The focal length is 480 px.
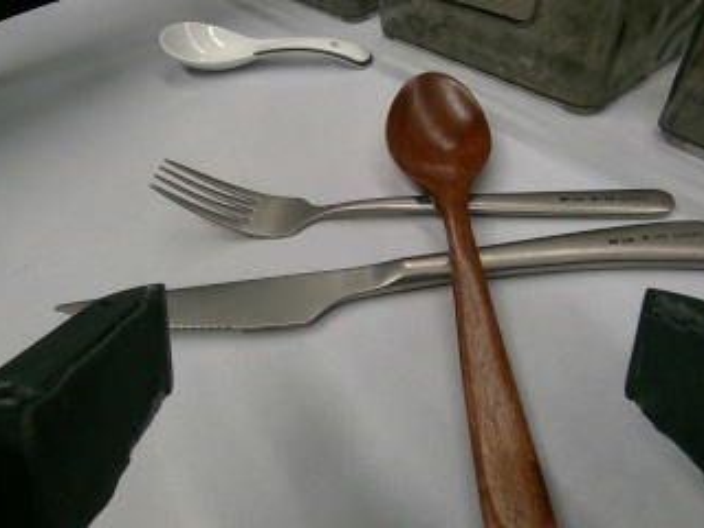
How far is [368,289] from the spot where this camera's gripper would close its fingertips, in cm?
4.7

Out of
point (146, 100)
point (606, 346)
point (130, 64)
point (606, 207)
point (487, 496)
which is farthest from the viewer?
point (130, 64)

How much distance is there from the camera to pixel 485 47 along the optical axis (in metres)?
0.229

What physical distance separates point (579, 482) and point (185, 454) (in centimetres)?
10.4

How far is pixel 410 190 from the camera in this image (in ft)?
0.633

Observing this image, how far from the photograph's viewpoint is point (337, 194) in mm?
200

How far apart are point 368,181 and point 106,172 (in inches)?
5.48

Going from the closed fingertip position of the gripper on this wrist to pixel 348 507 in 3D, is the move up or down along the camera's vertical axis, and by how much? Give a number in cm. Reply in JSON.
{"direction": "down", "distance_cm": 5.4}

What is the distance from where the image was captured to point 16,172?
0.851ft

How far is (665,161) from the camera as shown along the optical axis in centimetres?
18.1

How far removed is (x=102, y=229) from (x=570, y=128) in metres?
0.209

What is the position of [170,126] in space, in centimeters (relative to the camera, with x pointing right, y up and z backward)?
(-10.0, 7.6, -26.4)

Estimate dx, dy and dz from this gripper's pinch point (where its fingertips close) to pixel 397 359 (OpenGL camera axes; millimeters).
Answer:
(5, -22, -31)

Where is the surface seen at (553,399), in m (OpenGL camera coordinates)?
(0.054, -0.036, -0.128)

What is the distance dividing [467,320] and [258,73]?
216 millimetres

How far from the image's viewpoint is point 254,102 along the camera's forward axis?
0.264 m

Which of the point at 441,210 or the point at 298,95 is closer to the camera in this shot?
the point at 441,210

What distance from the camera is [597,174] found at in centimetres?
18.2

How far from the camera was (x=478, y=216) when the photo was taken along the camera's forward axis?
0.583ft

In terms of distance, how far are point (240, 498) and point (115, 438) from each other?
6.7cm

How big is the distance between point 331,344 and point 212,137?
14.7 centimetres

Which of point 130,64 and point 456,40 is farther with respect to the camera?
point 130,64

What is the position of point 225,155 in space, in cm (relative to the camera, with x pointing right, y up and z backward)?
(-6.2, 5.4, -23.5)

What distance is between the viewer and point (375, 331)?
152 mm

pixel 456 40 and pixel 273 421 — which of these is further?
pixel 456 40

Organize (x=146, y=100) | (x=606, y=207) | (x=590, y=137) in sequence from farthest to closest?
(x=146, y=100), (x=590, y=137), (x=606, y=207)

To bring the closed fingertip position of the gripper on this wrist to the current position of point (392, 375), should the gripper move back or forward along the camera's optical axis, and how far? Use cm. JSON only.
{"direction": "forward", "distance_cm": 2.8}
